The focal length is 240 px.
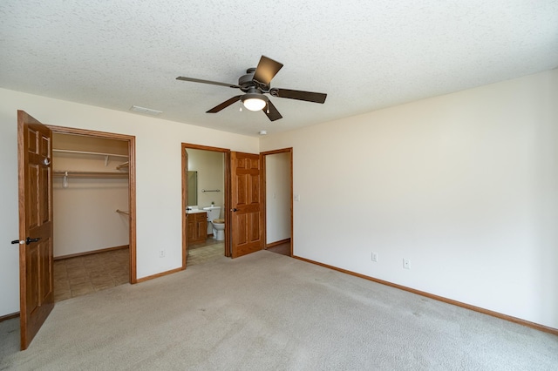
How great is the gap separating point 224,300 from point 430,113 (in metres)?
3.35

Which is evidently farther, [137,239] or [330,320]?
[137,239]

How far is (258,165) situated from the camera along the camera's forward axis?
5047mm

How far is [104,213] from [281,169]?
3.88 metres

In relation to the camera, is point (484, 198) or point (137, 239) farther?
point (137, 239)

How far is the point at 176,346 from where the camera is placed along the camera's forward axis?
204 cm

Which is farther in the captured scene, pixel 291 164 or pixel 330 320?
pixel 291 164

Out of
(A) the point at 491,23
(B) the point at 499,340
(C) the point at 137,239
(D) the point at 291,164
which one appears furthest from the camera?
(D) the point at 291,164

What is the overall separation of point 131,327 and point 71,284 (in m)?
1.79

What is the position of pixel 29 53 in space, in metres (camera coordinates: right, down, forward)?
(-1.95, -1.03, 1.85)

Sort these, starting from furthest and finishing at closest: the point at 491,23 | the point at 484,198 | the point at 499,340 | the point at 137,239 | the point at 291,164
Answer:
the point at 291,164
the point at 137,239
the point at 484,198
the point at 499,340
the point at 491,23

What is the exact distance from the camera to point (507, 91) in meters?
2.40

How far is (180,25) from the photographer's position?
155 cm

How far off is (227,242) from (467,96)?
166 inches

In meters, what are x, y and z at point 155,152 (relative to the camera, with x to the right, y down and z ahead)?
(-1.88, -0.50, 3.61)

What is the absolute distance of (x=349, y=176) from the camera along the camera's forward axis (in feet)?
12.0

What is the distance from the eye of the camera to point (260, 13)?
1.44 m

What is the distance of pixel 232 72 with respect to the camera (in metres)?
2.17

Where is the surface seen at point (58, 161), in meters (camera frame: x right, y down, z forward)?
(-4.11, -0.45, 4.43)

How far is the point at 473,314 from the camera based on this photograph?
2.50 metres

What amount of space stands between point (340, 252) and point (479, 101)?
2.61 m

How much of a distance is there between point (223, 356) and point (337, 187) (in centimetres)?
271

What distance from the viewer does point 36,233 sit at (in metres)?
2.24
